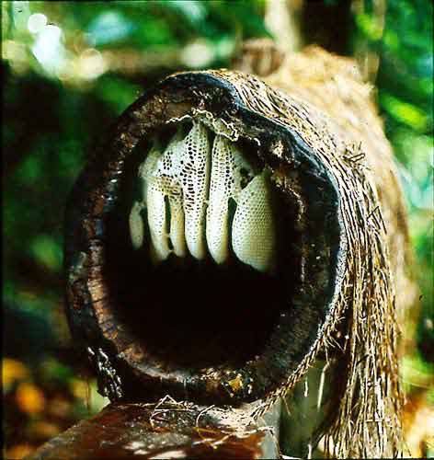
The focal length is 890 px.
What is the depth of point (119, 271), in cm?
100.8
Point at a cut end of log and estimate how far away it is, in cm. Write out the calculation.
Pixel: (201, 249)
Endpoints: (196, 398), (210, 75)
Size in pixels = √((210 - 196)² + (398 - 75)²) = 323 px
Real size ≈ 35.0 cm
Depth = focal length · real size / size in pixels = 890 · 35.0 / 323 = 96.4 cm
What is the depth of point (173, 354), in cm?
98.1
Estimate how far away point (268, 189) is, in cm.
94.9
